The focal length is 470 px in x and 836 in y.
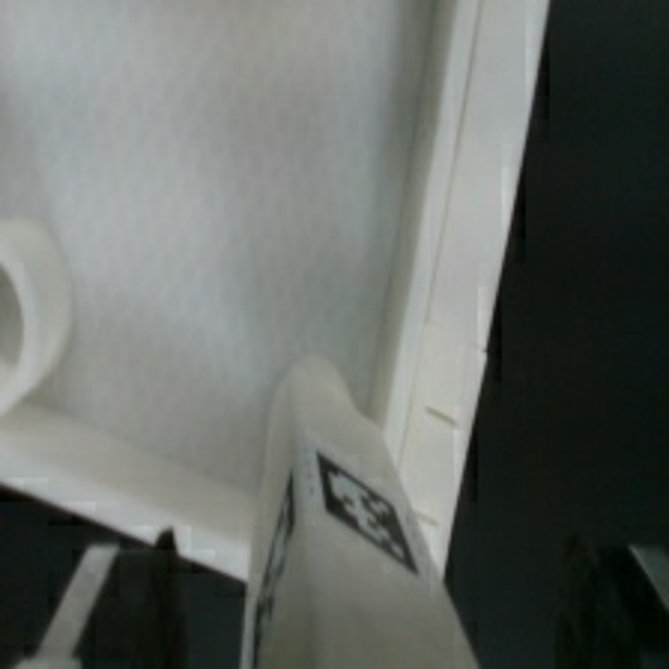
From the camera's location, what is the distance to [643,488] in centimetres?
19.6

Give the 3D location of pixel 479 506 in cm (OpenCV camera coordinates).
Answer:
(5.6, 4.0, 18.8)

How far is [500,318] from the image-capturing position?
18.1cm

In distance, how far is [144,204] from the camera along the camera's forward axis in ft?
0.530

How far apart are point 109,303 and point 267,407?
0.058 meters

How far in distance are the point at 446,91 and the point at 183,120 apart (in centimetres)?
8.7

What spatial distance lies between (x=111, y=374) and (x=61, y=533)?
0.039 meters

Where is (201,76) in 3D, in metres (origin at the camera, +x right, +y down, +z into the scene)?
(-0.046, -0.048, 0.159)

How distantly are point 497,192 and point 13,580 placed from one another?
185 millimetres

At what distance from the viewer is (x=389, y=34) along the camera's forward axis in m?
0.165

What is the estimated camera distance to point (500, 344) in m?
0.182

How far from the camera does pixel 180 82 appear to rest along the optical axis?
159 millimetres

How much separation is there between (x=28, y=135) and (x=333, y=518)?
13.4 cm

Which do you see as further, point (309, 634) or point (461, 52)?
point (461, 52)

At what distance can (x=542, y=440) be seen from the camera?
188 mm

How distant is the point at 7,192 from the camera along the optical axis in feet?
0.512

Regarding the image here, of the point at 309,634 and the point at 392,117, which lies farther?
the point at 392,117

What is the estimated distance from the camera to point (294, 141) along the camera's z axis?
0.165 m

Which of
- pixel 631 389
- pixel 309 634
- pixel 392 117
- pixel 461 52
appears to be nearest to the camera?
pixel 309 634

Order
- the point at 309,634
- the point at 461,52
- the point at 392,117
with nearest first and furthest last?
the point at 309,634 < the point at 461,52 < the point at 392,117

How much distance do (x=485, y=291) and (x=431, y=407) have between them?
2.7cm

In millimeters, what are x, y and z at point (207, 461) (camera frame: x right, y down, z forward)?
(-48, 27, 172)
